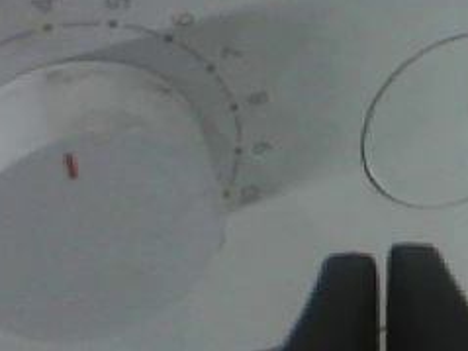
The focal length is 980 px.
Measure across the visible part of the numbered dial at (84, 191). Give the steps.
Real span ~ 3.9 cm
Opposite edges: (84, 61), (84, 338)
Apparent span = 338 - 61 = 277 px
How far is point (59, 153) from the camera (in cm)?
12.2
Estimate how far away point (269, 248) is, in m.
0.162
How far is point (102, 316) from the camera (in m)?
0.138
